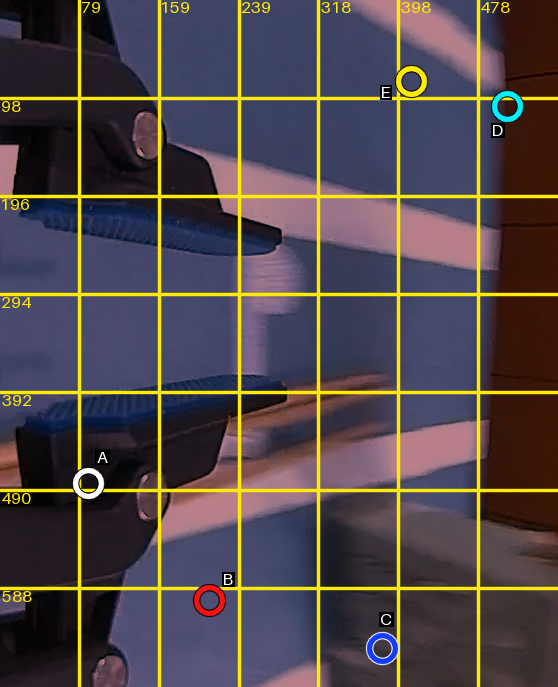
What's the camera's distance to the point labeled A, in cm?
7.6 centimetres
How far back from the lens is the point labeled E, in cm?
33.1 centimetres
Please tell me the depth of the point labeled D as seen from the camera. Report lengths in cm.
138.1 centimetres
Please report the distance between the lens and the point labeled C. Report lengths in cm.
28.6 centimetres
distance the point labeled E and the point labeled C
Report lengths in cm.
32.0 centimetres
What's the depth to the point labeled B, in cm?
27.0 centimetres
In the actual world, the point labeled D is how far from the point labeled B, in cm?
145.8 centimetres
